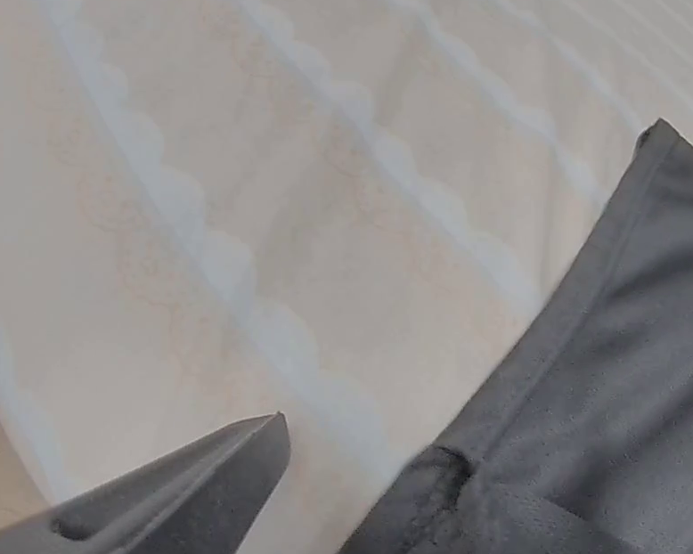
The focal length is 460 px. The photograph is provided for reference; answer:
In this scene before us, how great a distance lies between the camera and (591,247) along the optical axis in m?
0.173

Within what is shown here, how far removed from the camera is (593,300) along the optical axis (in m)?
0.158

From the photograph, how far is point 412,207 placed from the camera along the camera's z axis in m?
0.171

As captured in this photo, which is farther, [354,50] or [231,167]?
[354,50]

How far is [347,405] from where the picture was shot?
13.8 centimetres

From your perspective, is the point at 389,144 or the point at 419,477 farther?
the point at 389,144

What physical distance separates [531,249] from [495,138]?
2.24 inches

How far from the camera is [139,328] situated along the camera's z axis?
5.41 inches

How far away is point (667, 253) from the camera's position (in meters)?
0.173

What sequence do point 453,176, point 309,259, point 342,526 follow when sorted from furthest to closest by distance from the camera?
point 453,176
point 309,259
point 342,526

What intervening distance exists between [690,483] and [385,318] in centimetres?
12.3

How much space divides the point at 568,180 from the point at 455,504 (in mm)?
149

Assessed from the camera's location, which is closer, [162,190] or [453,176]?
[162,190]

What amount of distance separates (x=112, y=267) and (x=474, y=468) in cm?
12.2

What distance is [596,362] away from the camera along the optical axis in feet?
0.480

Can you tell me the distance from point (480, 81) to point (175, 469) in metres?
0.206

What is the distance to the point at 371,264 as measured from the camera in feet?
0.518

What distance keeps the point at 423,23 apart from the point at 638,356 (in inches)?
7.68

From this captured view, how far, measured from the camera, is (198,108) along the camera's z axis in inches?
6.69

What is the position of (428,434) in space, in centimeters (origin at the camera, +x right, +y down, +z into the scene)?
(2.3, 4.8, 13.8)

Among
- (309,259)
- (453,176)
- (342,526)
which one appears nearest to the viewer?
(342,526)

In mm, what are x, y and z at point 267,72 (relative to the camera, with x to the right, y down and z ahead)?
(-36, -82, 184)

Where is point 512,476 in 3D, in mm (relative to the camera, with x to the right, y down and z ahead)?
(46, 61, 128)
